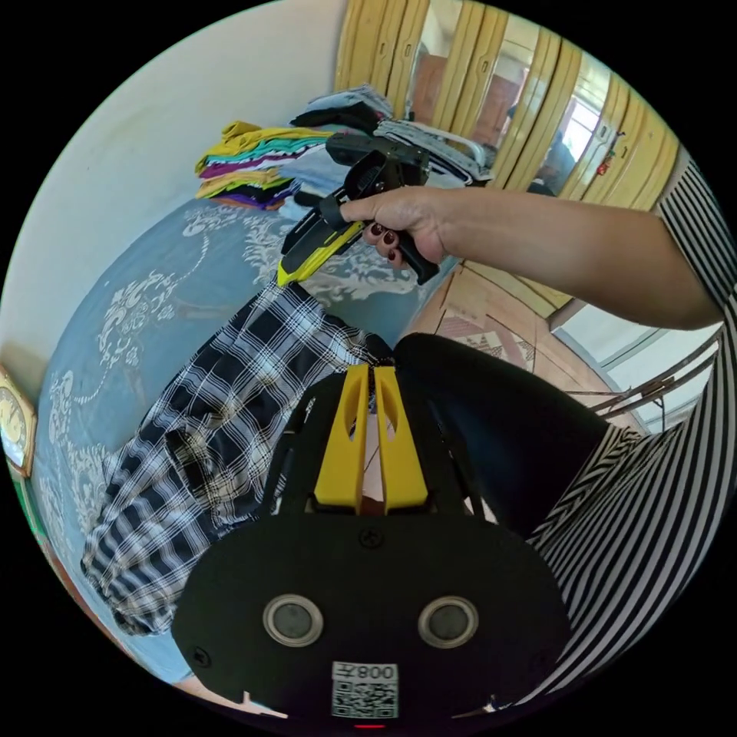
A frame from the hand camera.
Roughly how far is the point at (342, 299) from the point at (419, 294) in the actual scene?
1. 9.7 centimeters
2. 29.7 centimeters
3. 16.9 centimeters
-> 3
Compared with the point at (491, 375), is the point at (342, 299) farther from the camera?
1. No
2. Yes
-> 2
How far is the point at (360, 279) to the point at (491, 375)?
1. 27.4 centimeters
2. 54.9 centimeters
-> 1
